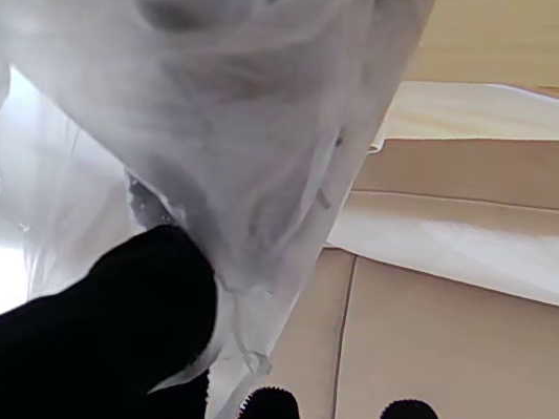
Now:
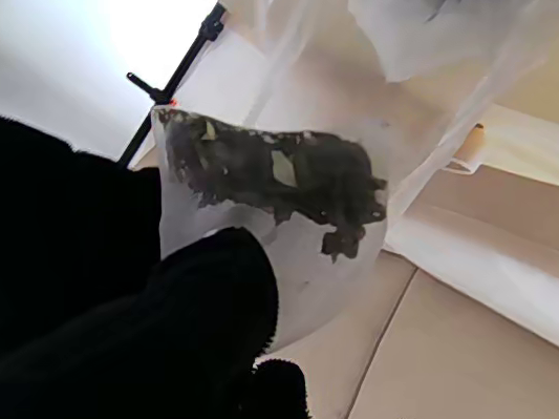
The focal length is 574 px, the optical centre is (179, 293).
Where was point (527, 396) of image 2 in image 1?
[495, 349]
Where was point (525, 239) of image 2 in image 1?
[444, 199]
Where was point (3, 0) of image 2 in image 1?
out of view
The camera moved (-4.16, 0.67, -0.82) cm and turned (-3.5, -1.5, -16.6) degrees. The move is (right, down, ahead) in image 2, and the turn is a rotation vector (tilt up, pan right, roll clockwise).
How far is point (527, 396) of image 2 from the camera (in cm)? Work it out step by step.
Match in image 1: (495, 349)
Lens distortion: small
With the camera's turn undone = (495, 349) rotated by (3.5, 1.5, 16.6) degrees = (487, 405)
Disparity in x = 487 - 527 = -40 px
Pixels from centre = 487 - 179 = 308 px
Depth = (focal length * move right - pixels from centre * move ahead) / disparity = (574 * (-4.16) - 308 * (-0.82)) / (-40) = (-2387.84 - (-252.56)) / (-40) = -2135.28 / (-40) = 53.4 cm
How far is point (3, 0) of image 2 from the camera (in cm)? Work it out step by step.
Match in image 1: out of view, so can't triangulate
Estimated depth ≈ 85.9 cm
